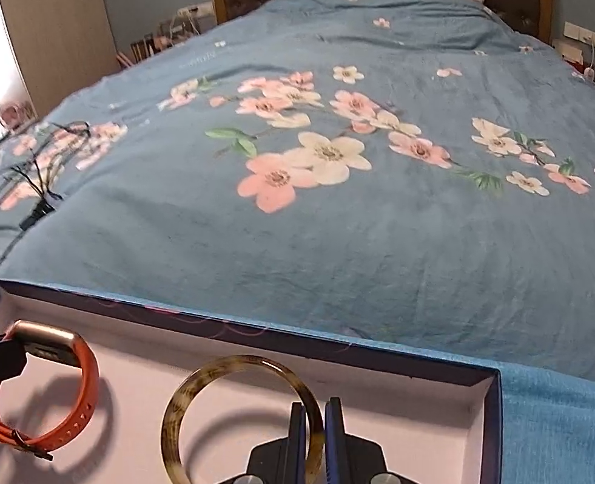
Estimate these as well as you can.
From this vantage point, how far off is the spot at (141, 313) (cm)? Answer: The camera sees the spot at (141, 313) at a depth of 16.1 centimetres.
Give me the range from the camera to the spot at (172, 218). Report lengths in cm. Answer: The spot at (172, 218) appears at a camera distance of 36.6 centimetres.
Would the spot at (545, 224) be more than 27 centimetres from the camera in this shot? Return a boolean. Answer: True
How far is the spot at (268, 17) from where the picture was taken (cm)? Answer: The z-distance from the camera to the spot at (268, 17) is 141.1 centimetres.
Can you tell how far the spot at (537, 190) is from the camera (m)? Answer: From the viewpoint of this photo, the spot at (537, 190) is 0.396 metres away.
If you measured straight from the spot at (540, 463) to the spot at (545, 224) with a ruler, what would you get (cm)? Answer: The spot at (540, 463) and the spot at (545, 224) are 30.9 centimetres apart.
